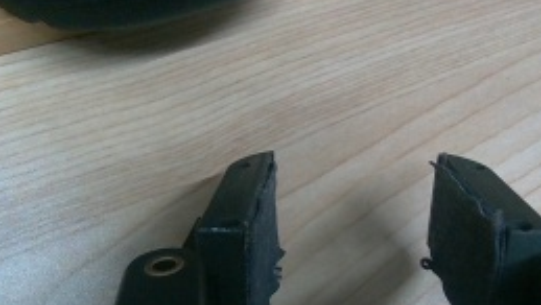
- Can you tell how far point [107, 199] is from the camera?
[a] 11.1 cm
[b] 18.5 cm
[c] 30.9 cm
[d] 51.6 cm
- a
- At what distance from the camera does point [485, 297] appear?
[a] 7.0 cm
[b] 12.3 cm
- a
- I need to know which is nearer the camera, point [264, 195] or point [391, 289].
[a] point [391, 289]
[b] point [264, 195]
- b
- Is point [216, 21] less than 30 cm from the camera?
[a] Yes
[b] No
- a
